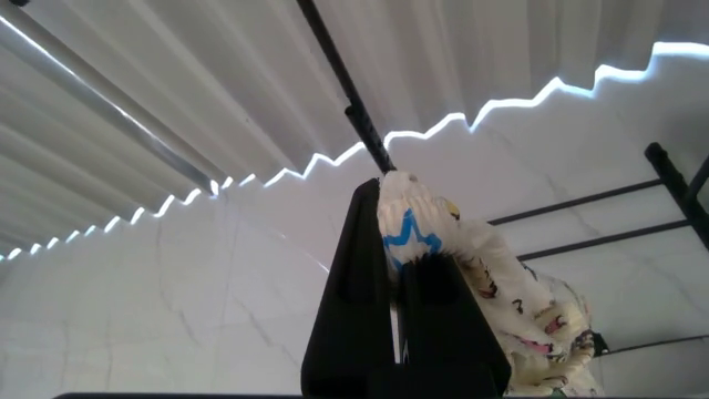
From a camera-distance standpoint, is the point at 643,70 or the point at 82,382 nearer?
the point at 643,70

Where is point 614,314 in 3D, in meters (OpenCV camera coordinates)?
(0.717, 0.310, 0.980)

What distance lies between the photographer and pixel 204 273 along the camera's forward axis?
63.81 inches

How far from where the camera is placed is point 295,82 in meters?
1.317

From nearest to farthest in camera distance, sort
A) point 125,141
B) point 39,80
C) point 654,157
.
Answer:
point 654,157, point 39,80, point 125,141

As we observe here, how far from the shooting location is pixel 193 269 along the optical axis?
1.657m

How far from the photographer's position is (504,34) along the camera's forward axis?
1.196 meters

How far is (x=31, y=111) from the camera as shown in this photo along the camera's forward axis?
136.8cm

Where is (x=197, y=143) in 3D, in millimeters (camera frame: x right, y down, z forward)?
(-680, -253, 1559)

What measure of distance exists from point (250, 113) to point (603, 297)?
52.30 inches

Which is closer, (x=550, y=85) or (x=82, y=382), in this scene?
(x=550, y=85)

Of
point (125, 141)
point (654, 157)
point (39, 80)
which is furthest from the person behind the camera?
point (125, 141)

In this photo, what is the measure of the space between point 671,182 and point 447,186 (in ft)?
2.179

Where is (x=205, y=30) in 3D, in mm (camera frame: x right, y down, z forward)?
(-474, -548, 1139)

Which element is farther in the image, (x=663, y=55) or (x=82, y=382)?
(x=82, y=382)

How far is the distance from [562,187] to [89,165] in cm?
197.3

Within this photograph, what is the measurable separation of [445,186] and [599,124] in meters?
0.568

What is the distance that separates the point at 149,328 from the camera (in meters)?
1.590

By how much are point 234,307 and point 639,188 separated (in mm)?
1500

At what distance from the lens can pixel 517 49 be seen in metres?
1.228

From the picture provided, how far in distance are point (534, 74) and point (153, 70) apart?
1368mm

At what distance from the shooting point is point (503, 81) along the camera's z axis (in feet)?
4.470

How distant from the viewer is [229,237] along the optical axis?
1.659 meters
